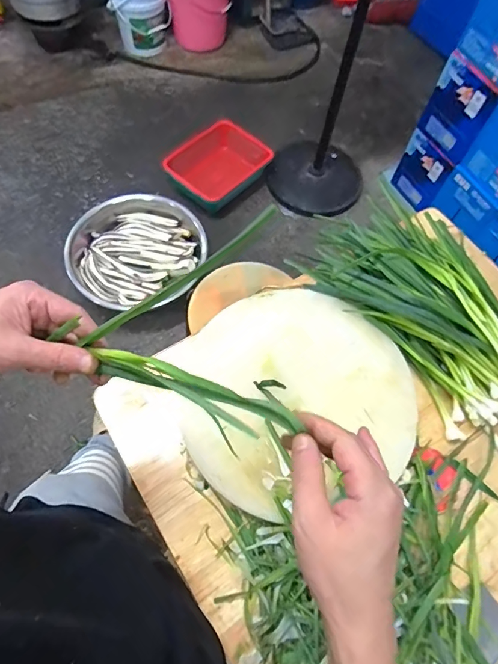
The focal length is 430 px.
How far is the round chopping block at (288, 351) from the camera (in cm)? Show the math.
Endpoints: (182, 439), (404, 359)
Real size ≈ 37.4 cm
Size in pixels = √((404 - 182)² + (439 - 359)²) = 236 px
Depth = focal length · real size / size in pixels = 430 · 37.4 / 236 = 68.1 cm
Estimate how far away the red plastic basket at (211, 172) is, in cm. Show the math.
Endpoints: (180, 192), (251, 134)
Real size ≈ 37.7 cm
Size in pixels = √((251 - 180)² + (192 - 134)²) = 92 px
Depth = focal length · real size / size in pixels = 430 · 37.7 / 92 = 176.2 cm
